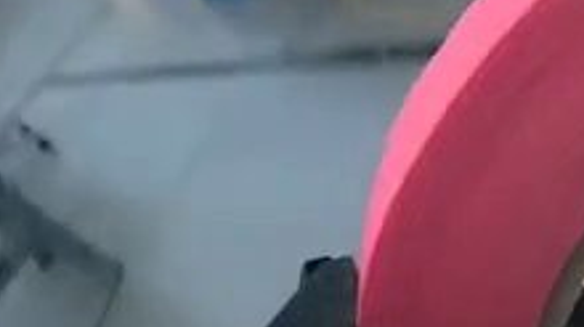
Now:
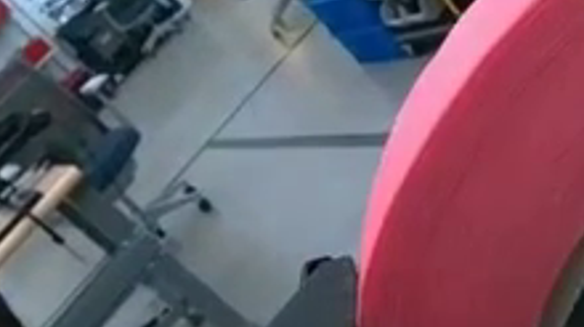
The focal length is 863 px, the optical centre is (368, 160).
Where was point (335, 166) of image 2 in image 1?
[185, 100]
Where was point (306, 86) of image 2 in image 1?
[145, 20]
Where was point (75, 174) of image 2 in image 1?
out of view
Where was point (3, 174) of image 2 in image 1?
out of view
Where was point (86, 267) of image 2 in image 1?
out of view
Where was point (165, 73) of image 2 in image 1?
out of view
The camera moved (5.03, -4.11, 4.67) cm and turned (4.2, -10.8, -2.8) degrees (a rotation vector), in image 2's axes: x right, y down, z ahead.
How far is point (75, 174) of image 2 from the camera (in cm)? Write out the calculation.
Match in image 1: out of view, so can't triangulate
Depth: about 246.1 cm
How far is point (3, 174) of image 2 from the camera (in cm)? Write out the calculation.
Match in image 1: out of view, so can't triangulate
Depth: about 291.5 cm
